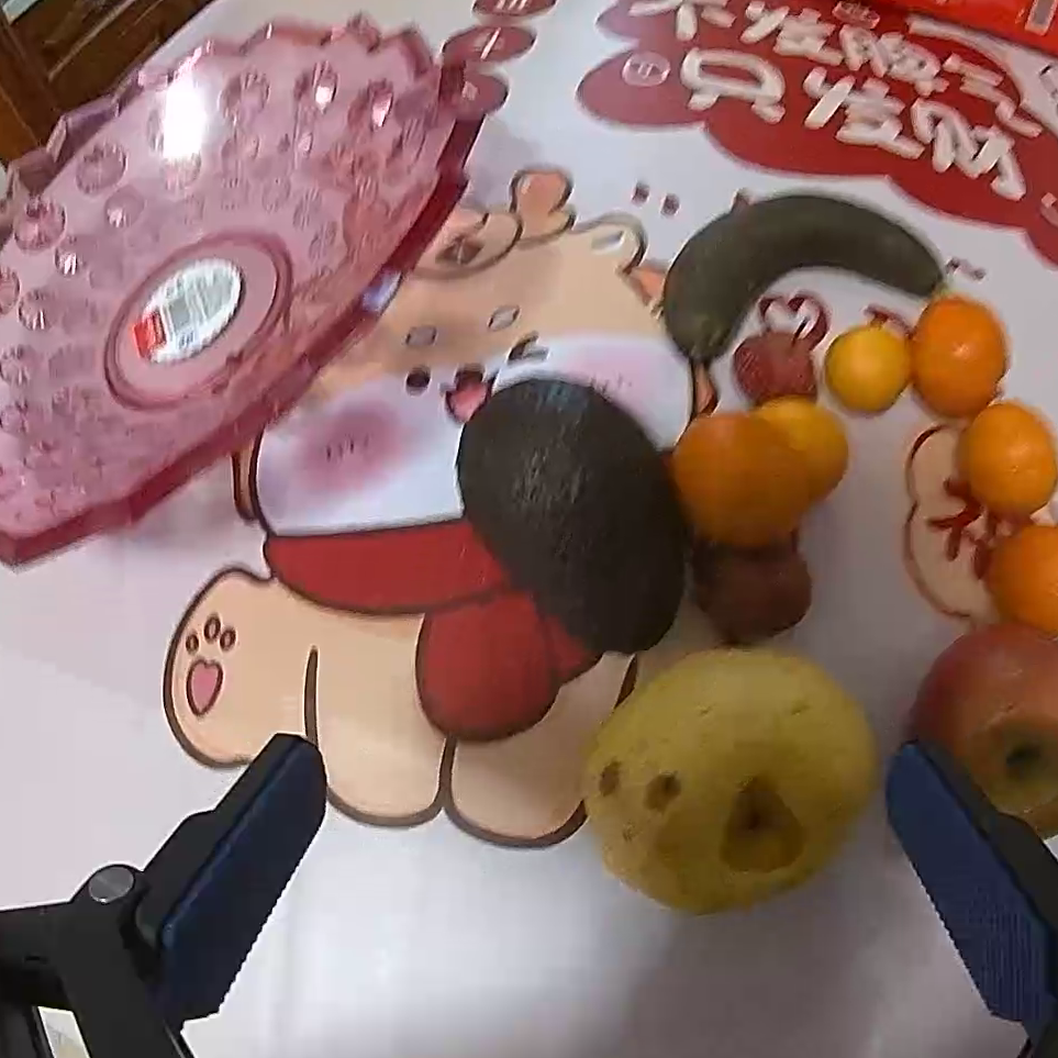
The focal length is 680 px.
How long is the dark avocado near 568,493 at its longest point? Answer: Roughly 8.0 centimeters
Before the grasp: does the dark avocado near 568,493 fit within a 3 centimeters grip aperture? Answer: No
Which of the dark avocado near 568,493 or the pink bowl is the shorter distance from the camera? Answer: The dark avocado
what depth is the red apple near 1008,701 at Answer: Roughly 15.0 centimeters
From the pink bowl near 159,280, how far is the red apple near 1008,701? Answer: Roughly 36.8 centimeters
